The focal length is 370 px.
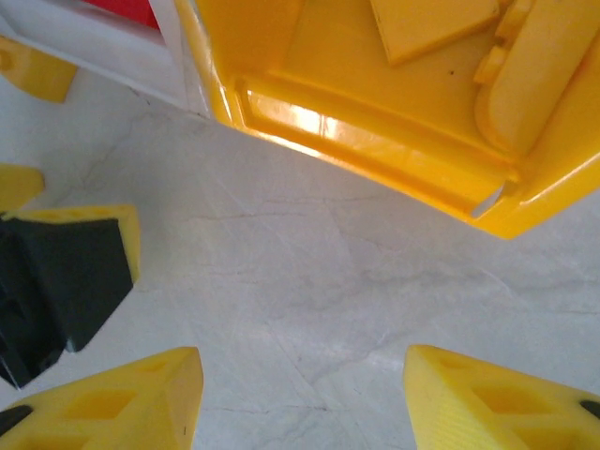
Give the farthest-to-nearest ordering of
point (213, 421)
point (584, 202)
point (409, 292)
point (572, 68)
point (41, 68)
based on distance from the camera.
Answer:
point (213, 421) → point (41, 68) → point (409, 292) → point (584, 202) → point (572, 68)

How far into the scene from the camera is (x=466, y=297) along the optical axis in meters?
0.165

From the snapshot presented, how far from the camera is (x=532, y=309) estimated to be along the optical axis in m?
0.157

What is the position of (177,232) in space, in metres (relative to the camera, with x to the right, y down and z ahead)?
(-0.066, 0.004, 0.206)

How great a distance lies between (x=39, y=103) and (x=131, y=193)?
7.9cm

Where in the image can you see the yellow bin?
(366, 142)

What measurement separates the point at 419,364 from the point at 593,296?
0.380 feet

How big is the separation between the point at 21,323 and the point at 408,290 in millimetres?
159

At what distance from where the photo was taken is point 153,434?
0.212 feet

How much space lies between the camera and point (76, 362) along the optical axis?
0.259 meters

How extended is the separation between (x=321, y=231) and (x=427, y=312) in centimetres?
6.3

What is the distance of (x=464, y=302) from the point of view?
166 millimetres

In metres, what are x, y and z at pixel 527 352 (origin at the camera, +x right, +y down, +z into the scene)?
(0.103, 0.056, 0.162)

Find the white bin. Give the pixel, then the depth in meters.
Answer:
(102,58), 0.153 meters

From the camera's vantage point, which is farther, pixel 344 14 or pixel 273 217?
pixel 273 217

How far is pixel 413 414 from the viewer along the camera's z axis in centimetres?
8.7

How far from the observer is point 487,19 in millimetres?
124

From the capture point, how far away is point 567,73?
0.348 feet

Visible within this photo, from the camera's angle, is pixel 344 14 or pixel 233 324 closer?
pixel 344 14
